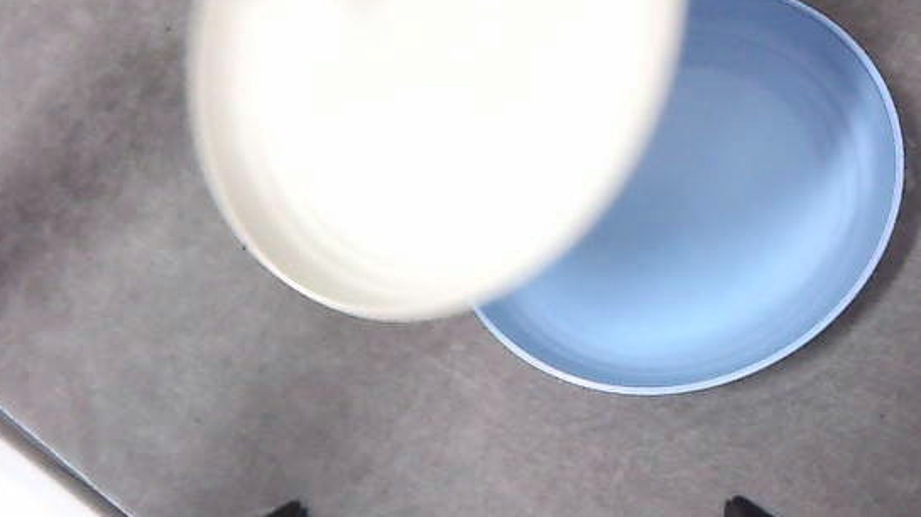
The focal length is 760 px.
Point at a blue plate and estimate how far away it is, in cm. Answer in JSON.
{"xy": [737, 210], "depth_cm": 34.3}
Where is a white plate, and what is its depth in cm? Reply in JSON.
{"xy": [433, 108], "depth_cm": 28.5}
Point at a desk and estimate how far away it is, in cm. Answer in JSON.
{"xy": [521, 497], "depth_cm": 33.9}
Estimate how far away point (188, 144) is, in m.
0.458
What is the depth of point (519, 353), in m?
0.339
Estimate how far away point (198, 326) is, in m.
0.418
